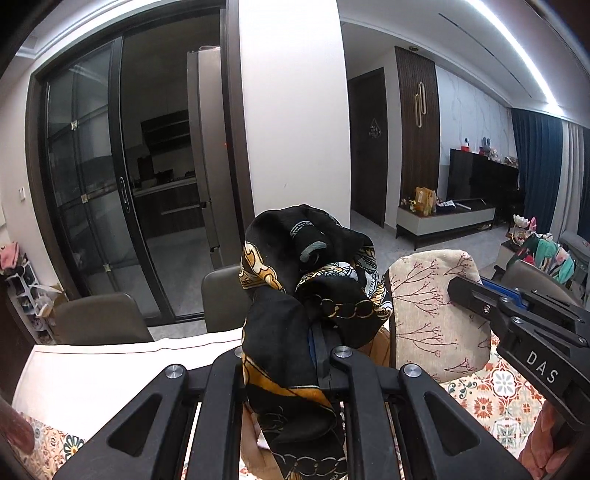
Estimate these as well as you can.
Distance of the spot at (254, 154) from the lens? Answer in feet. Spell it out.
four feet

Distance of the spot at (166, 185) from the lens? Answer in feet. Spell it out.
nine feet

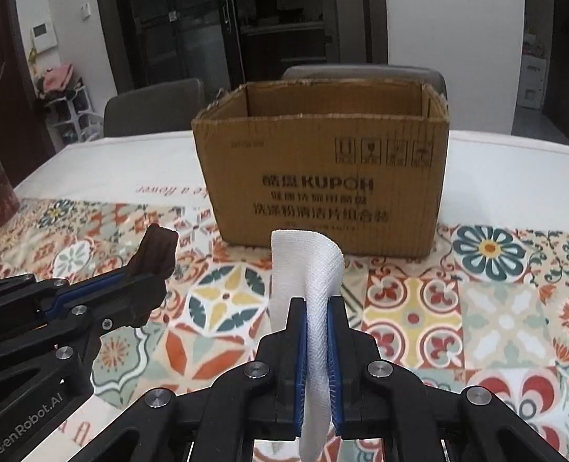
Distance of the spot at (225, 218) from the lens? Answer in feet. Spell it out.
one foot

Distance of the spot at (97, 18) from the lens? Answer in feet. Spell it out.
four feet

